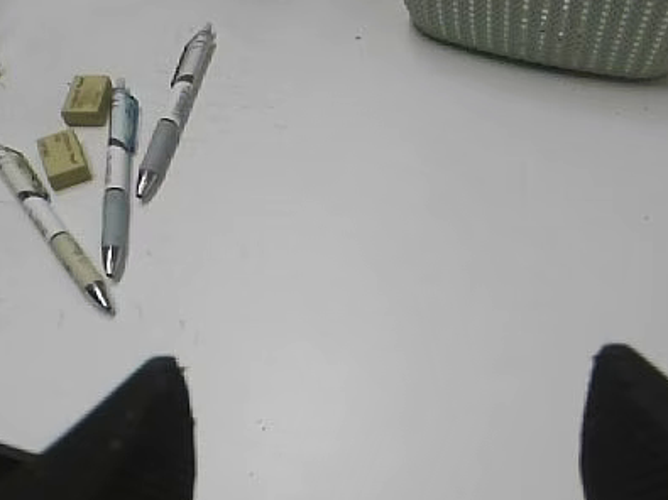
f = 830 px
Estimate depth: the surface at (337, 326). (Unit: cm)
40 cm
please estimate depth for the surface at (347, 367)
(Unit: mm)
382 mm
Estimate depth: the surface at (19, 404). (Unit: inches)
15 in
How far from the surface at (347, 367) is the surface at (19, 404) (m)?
0.15 m
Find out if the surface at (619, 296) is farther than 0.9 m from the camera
No
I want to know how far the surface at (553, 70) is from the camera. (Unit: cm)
49 cm
